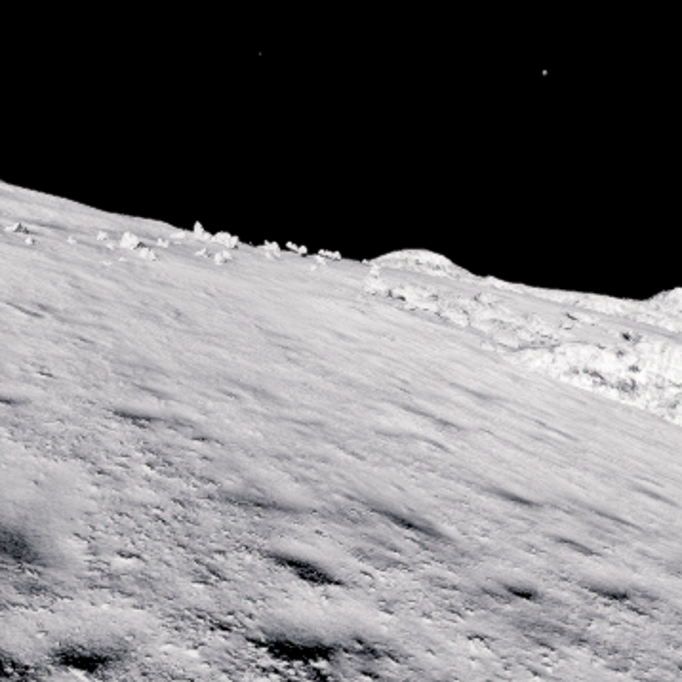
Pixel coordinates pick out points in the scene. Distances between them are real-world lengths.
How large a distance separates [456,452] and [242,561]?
569 centimetres

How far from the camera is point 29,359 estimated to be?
28.5ft

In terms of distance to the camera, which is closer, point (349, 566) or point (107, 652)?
point (107, 652)

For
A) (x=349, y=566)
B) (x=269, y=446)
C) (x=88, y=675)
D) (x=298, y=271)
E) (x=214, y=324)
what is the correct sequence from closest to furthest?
(x=88, y=675) → (x=349, y=566) → (x=269, y=446) → (x=214, y=324) → (x=298, y=271)

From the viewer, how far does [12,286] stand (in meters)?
12.2

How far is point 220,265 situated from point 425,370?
8.92 meters

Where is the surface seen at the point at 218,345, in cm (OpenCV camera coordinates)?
(-238, 2, 1232)

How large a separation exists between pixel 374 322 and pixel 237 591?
13968 millimetres

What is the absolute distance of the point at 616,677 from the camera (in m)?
5.40

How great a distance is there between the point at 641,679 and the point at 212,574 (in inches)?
145

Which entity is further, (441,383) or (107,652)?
(441,383)

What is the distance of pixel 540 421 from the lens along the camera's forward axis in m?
13.9

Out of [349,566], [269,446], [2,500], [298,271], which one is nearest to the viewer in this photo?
[2,500]

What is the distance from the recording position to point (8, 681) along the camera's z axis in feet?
11.9

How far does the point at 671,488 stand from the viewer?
12.2 m

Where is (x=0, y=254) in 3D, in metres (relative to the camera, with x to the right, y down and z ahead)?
(-7.98, -2.14, 14.75)

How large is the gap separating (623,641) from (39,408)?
6.45m

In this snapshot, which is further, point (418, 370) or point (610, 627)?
point (418, 370)

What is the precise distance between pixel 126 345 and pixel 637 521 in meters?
8.76

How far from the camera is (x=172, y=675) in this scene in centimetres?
398

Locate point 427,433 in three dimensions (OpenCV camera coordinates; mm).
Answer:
(1540, 1535, 10914)

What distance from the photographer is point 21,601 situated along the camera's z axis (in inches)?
166

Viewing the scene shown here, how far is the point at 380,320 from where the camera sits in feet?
62.4
